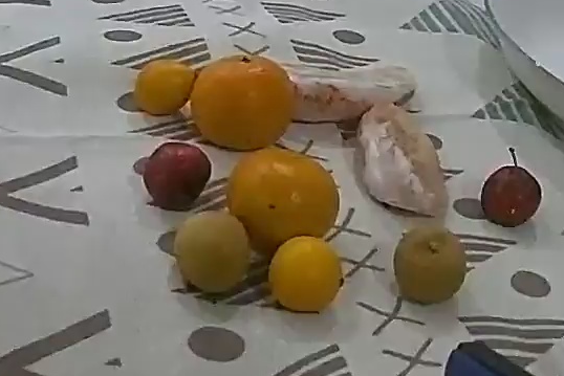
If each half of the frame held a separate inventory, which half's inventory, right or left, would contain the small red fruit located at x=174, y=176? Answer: left
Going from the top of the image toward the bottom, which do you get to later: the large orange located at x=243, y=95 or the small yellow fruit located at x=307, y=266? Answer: the small yellow fruit
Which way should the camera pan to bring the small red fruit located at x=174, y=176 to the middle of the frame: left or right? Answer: left
